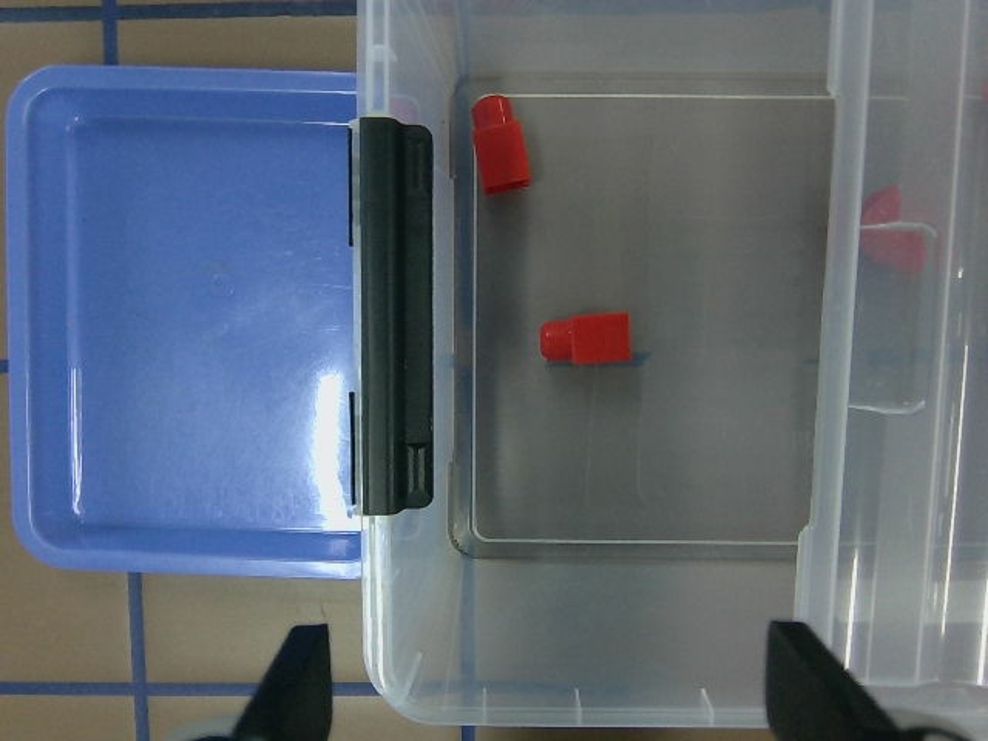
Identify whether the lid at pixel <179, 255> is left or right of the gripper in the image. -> left
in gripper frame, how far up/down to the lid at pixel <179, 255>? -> 10.3 centimeters up
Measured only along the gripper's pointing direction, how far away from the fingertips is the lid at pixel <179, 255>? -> 34.6 centimeters
